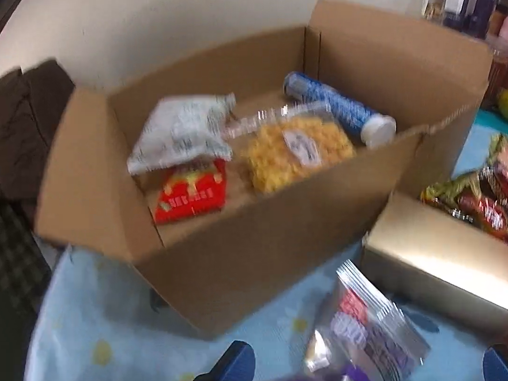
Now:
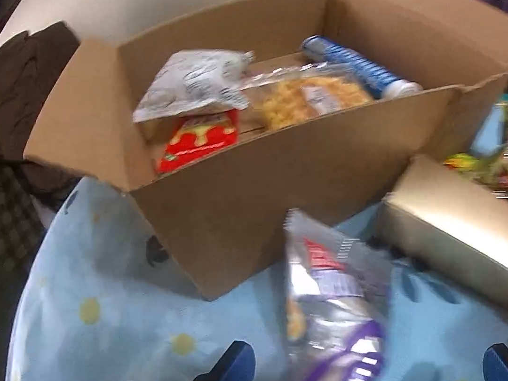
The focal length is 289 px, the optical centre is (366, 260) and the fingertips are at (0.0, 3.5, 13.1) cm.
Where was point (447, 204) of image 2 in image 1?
[421, 242]
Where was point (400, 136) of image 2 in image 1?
[376, 179]
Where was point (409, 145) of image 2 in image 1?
[385, 185]
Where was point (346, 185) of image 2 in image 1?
[328, 229]
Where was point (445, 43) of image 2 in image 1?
[418, 75]
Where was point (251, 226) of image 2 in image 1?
[243, 276]
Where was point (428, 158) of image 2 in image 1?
[403, 196]
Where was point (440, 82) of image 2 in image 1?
[415, 117]
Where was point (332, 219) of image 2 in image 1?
[316, 261]
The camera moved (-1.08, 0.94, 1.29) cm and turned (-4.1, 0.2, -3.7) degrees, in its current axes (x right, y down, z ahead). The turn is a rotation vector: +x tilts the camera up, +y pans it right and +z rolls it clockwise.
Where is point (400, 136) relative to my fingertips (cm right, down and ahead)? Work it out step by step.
Same point in image 1: (376, 179)
Lens distortion: too large to triangulate
Estimated depth ≈ 12.5 cm
Right of the camera ≈ 1.6 cm
Down from the camera ≈ -5.8 cm
Offset = (right, down, depth) - fingertips = (1.6, -5.8, 12.5) - (0.0, 3.5, 13.1) = (1.6, -9.3, -0.6) cm
Between the fingers? no
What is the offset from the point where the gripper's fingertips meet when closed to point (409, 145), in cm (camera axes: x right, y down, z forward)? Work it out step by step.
Same point in image 1: (385, 185)
Lens distortion: too large to triangulate
Estimated depth ≈ 13.9 cm
Right of the camera ≈ 2.2 cm
Down from the camera ≈ -6.0 cm
Offset = (right, down, depth) - fingertips = (2.2, -6.0, 13.9) - (0.0, 3.5, 13.1) = (2.2, -9.5, 0.8) cm
Between the fingers? no
